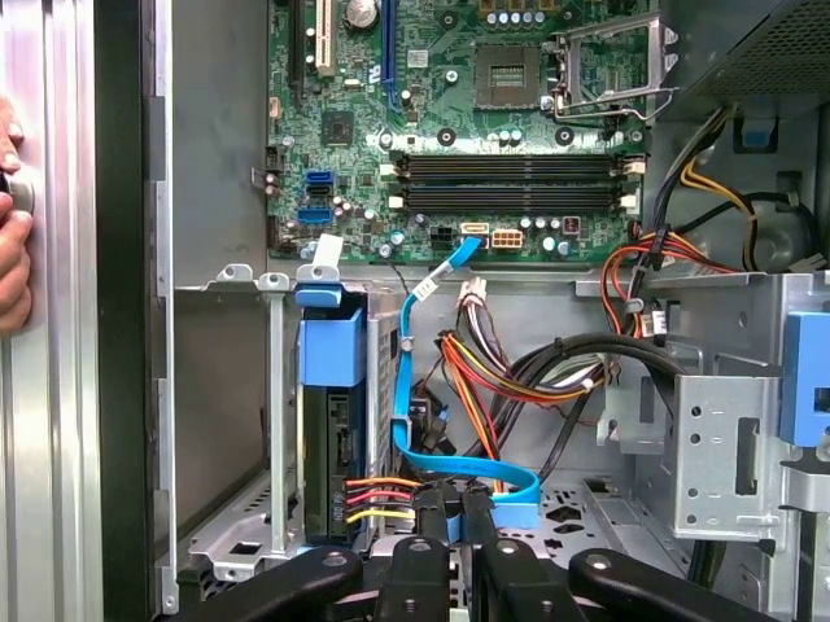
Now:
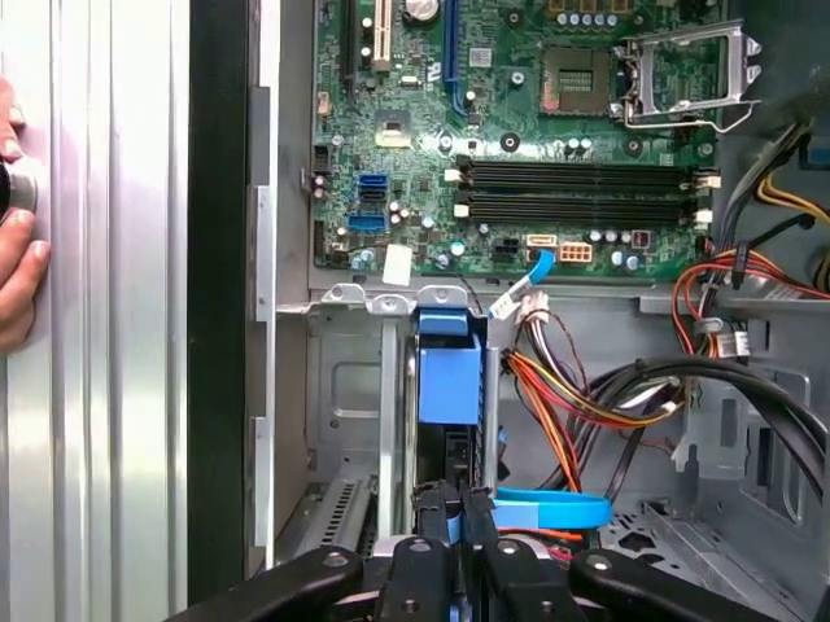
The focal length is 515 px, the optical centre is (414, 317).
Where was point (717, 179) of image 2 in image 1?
[642, 165]
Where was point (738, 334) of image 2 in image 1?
[655, 314]
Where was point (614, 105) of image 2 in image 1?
[544, 98]
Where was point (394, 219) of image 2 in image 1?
[337, 212]
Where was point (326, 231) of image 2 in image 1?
[278, 225]
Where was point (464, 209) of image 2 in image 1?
[398, 200]
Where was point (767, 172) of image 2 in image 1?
[691, 157]
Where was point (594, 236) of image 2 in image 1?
[524, 223]
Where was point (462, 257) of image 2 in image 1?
[403, 245]
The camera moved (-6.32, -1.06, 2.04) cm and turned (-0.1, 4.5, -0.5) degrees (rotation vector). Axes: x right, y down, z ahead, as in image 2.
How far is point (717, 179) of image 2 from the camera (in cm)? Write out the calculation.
Same point in image 1: (642, 165)
Lens distortion: small
With the camera's turn undone = (642, 165) rotated by (0.1, -4.5, 0.5) degrees = (597, 170)
Disparity in x = 597 - 717 = -120 px
Pixels from centre = 597 - 414 = 183 px
Depth = (focal length * move right - pixels from centre * move ahead) / disparity = (515 * (-6.32) - 183 * 2.04) / (-120) = (-3254.8 - 373.32) / (-120) = -3628.12 / (-120) = 30.2 cm
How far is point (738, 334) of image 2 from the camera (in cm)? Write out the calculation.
Same point in image 1: (655, 314)
Lens distortion: small
With the camera's turn undone = (655, 314) rotated by (0.1, -4.5, 0.5) degrees = (607, 315)
Disparity in x = 607 - 738 = -131 px
Pixels from centre = 607 - 414 = 193 px
Depth = (focal length * move right - pixels from centre * move ahead) / disparity = (515 * (-6.32) - 193 * 2.04) / (-131) = (-3254.8 - 393.72) / (-131) = -3648.52 / (-131) = 27.9 cm
